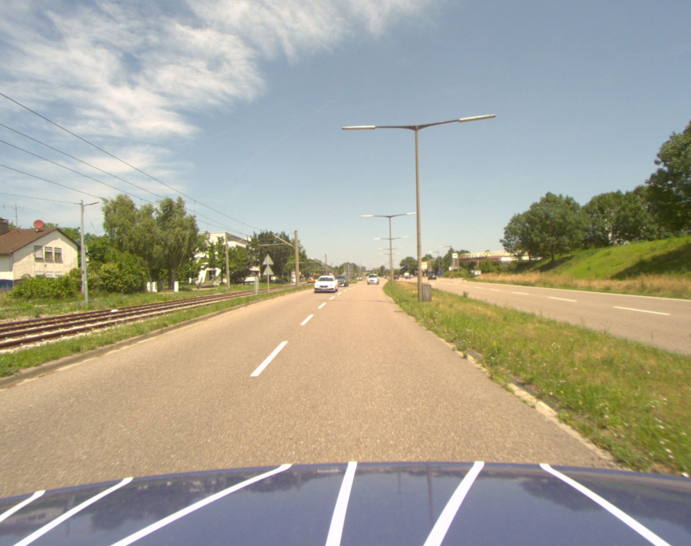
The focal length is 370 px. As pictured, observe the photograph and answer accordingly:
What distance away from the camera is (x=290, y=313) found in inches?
646

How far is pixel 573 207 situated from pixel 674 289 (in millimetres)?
38787

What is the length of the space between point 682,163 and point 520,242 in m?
36.2

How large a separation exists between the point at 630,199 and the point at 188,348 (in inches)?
2403

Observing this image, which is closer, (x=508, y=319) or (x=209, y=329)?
(x=508, y=319)

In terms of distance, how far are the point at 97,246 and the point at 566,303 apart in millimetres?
78431

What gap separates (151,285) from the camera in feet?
141

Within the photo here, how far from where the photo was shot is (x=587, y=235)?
5871 cm

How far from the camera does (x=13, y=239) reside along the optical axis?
36.3 metres

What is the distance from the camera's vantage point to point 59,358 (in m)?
7.17

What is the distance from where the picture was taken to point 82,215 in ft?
100

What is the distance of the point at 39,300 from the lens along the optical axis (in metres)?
25.6

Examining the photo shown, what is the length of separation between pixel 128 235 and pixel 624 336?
53.5 metres

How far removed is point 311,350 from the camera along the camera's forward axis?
8.41 meters

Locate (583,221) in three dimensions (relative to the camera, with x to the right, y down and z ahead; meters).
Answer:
(33.01, -7.02, 51.09)

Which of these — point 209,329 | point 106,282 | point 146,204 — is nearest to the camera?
point 209,329

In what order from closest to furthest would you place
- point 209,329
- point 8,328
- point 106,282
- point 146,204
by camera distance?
1. point 209,329
2. point 8,328
3. point 106,282
4. point 146,204

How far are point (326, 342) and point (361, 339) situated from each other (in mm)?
890

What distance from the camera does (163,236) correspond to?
1879 inches

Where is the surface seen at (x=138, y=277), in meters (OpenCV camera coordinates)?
(-20.25, 0.41, 37.22)

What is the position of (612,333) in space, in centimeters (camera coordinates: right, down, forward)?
(692, 156, 951)

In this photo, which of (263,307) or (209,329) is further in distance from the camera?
(263,307)

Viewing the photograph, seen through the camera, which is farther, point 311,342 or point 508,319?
point 508,319
